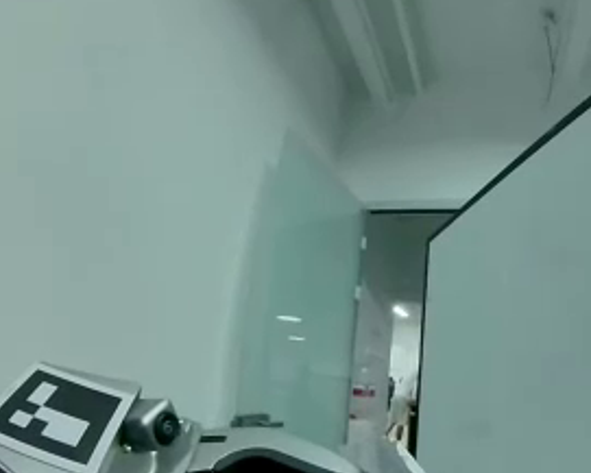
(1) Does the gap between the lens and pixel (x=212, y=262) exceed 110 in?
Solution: no
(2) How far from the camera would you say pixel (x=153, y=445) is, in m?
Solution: 0.151 m
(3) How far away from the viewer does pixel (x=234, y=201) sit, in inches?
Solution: 64.4 in
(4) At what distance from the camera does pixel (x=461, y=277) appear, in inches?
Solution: 28.2 in
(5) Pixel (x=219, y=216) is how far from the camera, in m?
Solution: 1.550 m
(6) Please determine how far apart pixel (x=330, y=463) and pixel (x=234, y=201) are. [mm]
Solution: 1533 mm
